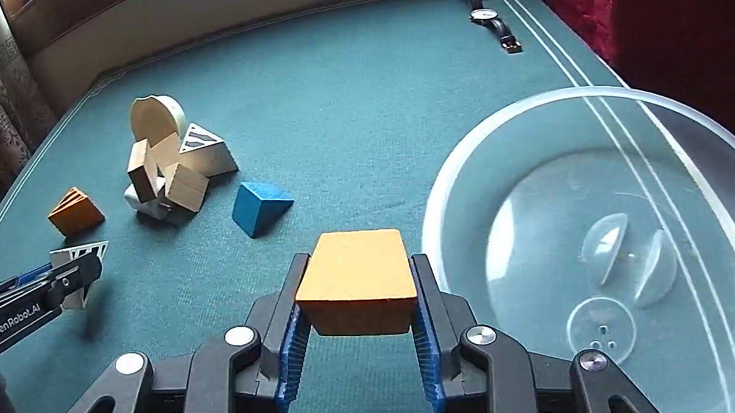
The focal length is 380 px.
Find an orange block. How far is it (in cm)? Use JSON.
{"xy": [356, 287], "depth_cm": 9.4}
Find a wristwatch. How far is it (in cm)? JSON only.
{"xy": [485, 17], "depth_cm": 38.2}
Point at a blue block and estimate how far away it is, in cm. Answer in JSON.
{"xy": [258, 207], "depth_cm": 23.1}
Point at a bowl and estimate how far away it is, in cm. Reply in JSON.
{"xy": [611, 221], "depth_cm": 18.2}
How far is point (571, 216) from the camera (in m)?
0.193
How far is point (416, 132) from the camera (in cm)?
27.6
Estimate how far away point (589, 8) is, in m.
0.327
